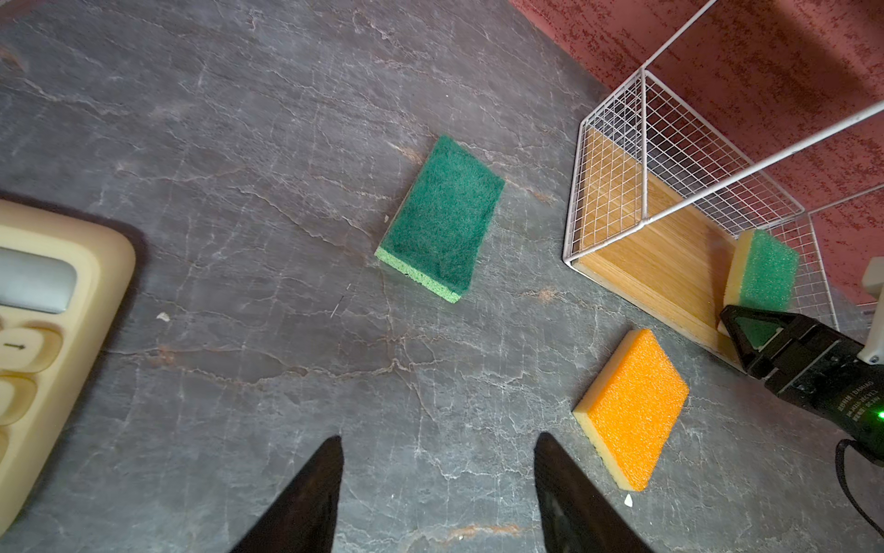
Suppose the image were accidentally flipped left-to-right. On which side of centre would the orange sponge at pixel [627, 409] then be, left or right?
1) left 2) right

1

If the dark green sponge at pixel [431, 243] stays put and the orange sponge at pixel [627, 409] is nudged sideways toward it, is the orange sponge at pixel [627, 409] nudged left or right?
1) left 2) right

1

If a visual-servo error is the dark green sponge at pixel [431, 243]'s pixel position minus the cream calculator's, does the x part of that error point right or left?
1) left 2) right

2

If the two objects were actually the same size, which would look smaller in the image, the cream calculator or the orange sponge at pixel [627, 409]?
1) the orange sponge 2) the cream calculator

1

Ranked by vertical place in the image, with rank 1 nearest the top edge, which of the orange sponge at pixel [627, 409] or the cream calculator has the lower-numbered rank?
1) the cream calculator 2) the orange sponge

1

Sorting objects by depth in ascending order, with depth measured from the camera, which comes last, the cream calculator or the orange sponge at pixel [627, 409]?
1) the orange sponge 2) the cream calculator

1

